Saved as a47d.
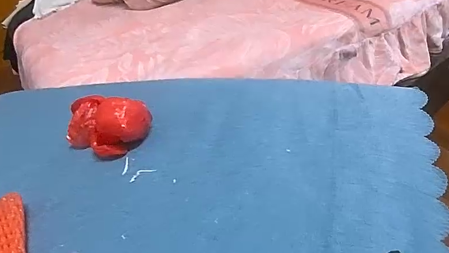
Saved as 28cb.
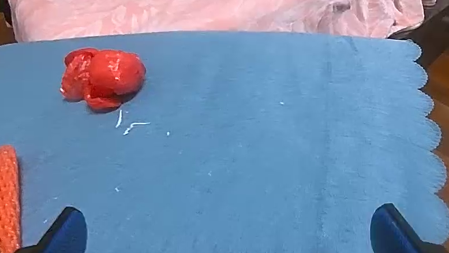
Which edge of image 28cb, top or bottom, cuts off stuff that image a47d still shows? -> top
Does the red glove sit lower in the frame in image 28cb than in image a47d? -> no
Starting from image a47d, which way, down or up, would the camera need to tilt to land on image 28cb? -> down
